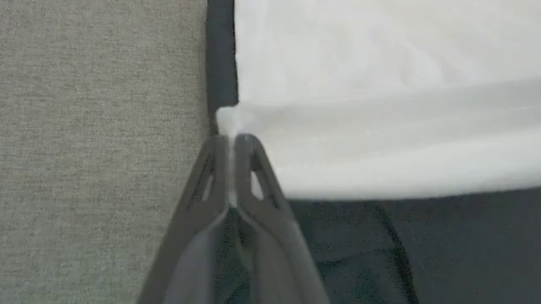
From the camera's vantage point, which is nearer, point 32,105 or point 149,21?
point 32,105

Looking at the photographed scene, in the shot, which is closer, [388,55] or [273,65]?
[273,65]

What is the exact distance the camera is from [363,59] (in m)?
0.211

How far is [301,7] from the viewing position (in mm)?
219

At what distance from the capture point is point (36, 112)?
0.162 meters

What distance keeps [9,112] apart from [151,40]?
0.074 meters

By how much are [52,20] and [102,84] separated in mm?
48

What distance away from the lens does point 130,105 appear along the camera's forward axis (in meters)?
0.176

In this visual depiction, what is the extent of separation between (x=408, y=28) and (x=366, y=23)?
27mm

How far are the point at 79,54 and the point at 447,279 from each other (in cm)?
18.3

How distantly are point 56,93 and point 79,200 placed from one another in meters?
0.052

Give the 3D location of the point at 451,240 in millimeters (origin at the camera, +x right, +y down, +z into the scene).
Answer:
(74, 36, 183)

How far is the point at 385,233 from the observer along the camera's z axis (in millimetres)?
172

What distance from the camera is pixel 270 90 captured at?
18.2cm

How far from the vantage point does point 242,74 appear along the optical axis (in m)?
0.183

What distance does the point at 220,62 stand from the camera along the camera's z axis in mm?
186

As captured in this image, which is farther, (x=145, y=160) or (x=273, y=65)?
(x=273, y=65)

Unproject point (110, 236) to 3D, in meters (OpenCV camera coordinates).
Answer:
(-0.058, 0.031, 0.147)

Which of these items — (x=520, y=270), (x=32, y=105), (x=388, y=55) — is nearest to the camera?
(x=32, y=105)

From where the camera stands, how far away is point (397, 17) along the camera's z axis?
24.1 cm

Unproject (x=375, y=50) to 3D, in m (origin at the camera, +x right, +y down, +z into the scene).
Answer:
(0.053, -0.052, 0.215)

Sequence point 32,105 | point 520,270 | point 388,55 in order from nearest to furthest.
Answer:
point 32,105
point 520,270
point 388,55

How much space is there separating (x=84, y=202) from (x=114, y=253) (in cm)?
2.3
